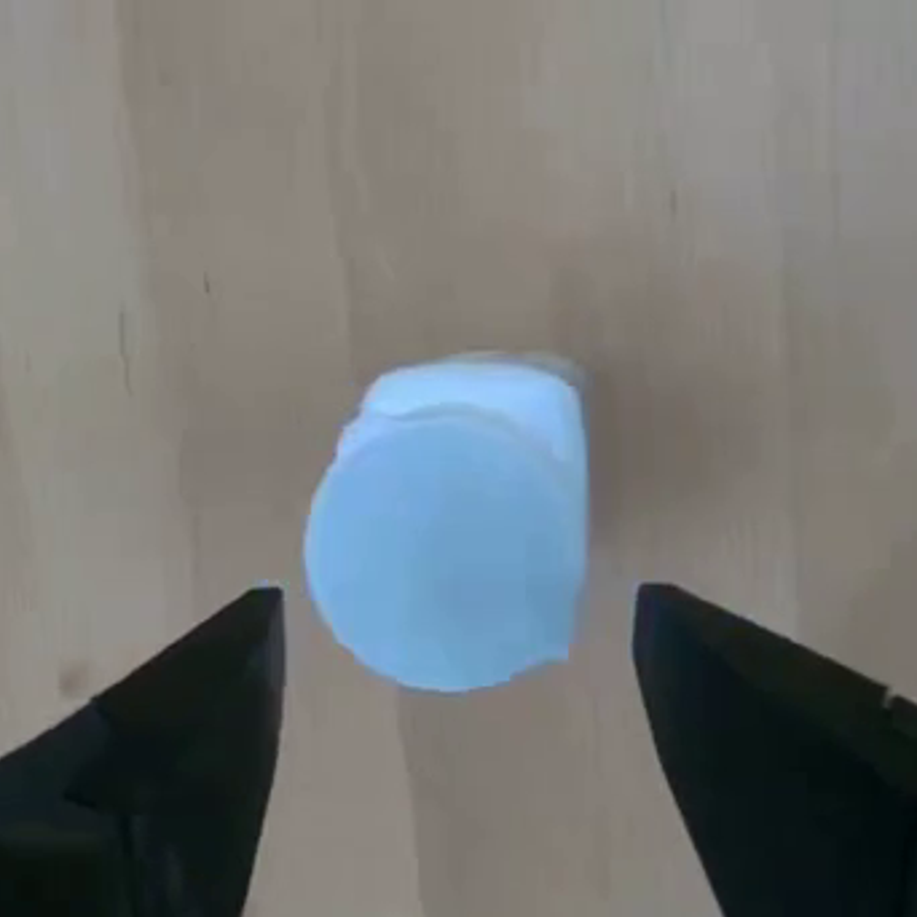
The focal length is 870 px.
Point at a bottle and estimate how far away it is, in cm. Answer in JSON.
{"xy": [446, 518], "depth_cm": 11.6}
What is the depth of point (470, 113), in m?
0.186
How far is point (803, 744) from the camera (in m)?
0.075
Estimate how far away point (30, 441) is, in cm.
22.6
